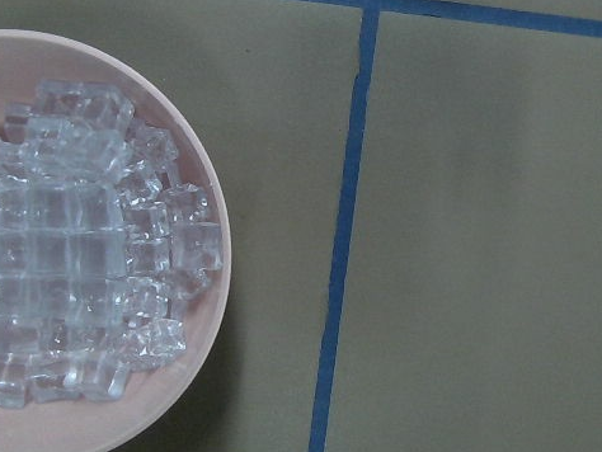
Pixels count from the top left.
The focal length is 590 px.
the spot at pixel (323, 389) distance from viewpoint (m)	0.367
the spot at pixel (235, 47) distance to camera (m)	0.363
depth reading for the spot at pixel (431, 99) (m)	0.358
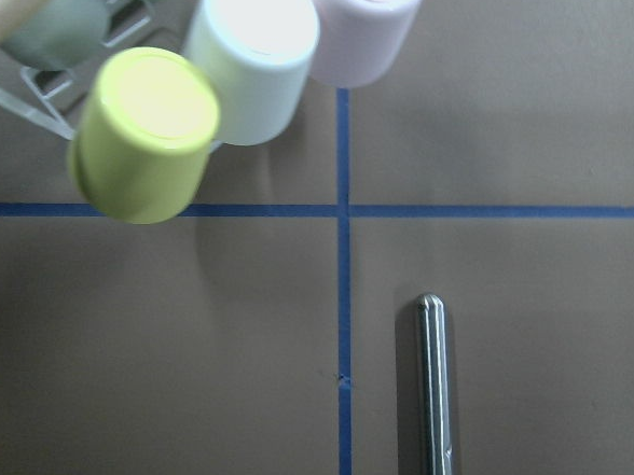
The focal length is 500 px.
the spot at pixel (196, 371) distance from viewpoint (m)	0.381
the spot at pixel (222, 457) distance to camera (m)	0.381
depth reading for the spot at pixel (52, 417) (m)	0.371
